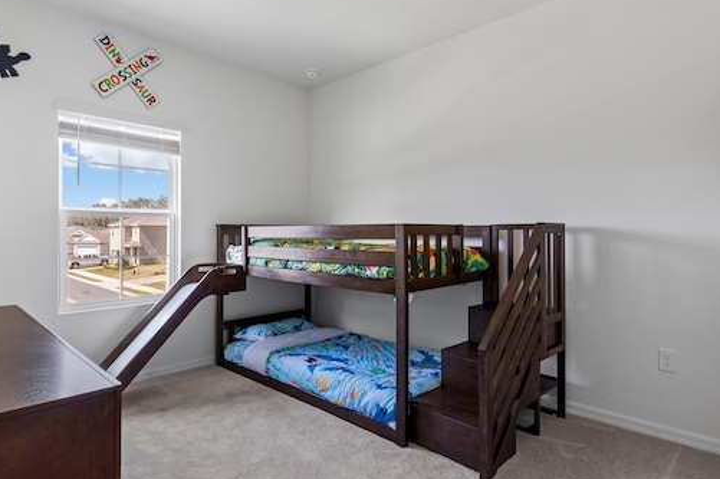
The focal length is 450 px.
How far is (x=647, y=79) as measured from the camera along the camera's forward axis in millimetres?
2570

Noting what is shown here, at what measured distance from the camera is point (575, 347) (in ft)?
9.31

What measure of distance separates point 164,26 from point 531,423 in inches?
136

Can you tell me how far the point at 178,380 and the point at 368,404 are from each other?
1557mm

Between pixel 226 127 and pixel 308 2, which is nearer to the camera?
pixel 308 2

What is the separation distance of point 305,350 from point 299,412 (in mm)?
628

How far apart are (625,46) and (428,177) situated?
56.8 inches

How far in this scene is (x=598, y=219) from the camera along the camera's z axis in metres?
2.74

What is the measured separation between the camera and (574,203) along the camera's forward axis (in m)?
2.83

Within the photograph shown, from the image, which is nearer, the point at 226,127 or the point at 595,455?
the point at 595,455

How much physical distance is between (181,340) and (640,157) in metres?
3.31

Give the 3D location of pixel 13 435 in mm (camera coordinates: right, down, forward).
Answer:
(-655, 369, 826)

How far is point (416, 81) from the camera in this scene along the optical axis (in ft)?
11.8

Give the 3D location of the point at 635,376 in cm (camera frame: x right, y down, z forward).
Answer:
(153, 76, 263)

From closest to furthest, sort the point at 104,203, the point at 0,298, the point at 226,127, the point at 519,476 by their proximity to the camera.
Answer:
the point at 519,476 < the point at 0,298 < the point at 104,203 < the point at 226,127

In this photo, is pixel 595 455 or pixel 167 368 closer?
pixel 595 455

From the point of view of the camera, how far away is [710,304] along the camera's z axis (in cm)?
240

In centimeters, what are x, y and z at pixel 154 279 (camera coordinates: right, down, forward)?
(-159, 31, 343)

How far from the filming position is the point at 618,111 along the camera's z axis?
2666 millimetres

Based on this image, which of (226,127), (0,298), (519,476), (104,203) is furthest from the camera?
(226,127)

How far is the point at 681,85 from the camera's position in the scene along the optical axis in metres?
2.47

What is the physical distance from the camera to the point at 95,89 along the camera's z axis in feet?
9.81

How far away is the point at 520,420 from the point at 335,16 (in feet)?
9.03
